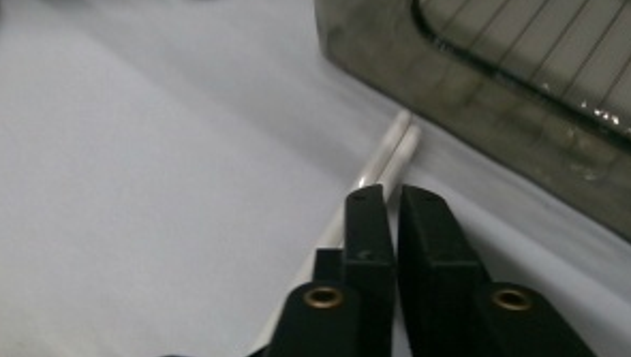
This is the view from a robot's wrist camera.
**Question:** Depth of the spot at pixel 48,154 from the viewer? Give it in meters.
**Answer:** 0.137 meters

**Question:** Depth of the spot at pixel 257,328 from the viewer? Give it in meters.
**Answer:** 0.111 meters

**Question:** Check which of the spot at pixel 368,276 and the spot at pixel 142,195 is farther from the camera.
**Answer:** the spot at pixel 142,195

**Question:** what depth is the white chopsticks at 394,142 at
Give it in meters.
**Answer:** 0.130 meters

